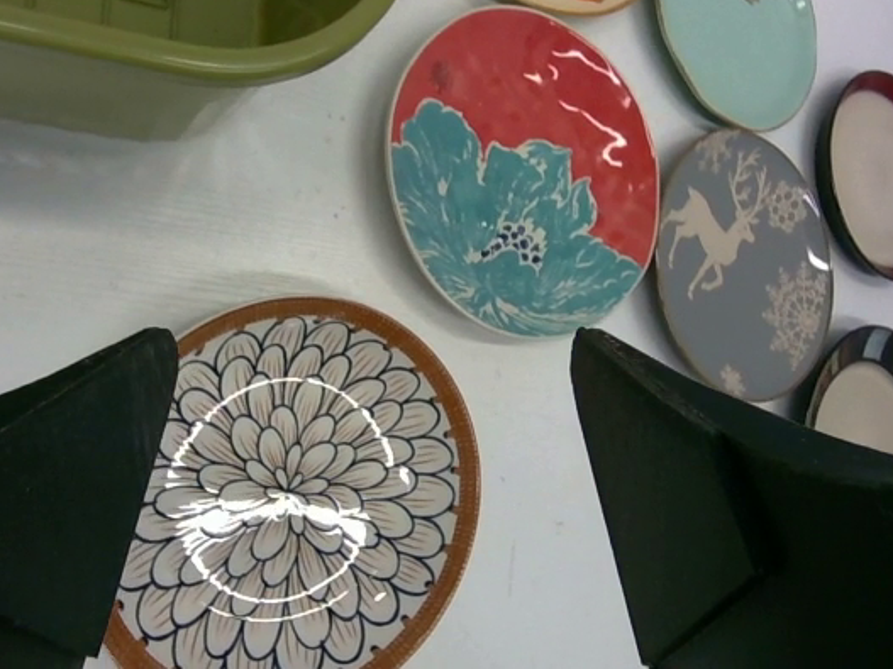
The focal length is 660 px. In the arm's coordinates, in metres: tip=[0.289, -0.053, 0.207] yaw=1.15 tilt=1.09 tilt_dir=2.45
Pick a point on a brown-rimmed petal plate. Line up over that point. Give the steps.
Brown-rimmed petal plate: at (300, 492)
Spot straight below the gripper: (209, 357)
Error right in the picture ≈ 0.052 m
Error up in the picture ≈ -0.069 m
Picture right, in the arm's axes = (cos(yaw), sin(yaw)) = (cos(1.15), sin(1.15)) = (0.408, 0.913)
Picture up, in the arm's axes = (-sin(yaw), cos(yaw)) = (-0.913, 0.408)
Move = error right × picture right + error up × picture up = 0.052 × (0.408, 0.913) + (-0.069) × (-0.913, 0.408) = (0.084, 0.019) m
New position = tip + move = (0.289, -0.053) + (0.084, 0.019) = (0.373, -0.034) m
Length of the move = √(0.084² + 0.019²) = 0.086 m
Already lined up (within 0.02 m)? 0.086 ≥ 0.02, so no
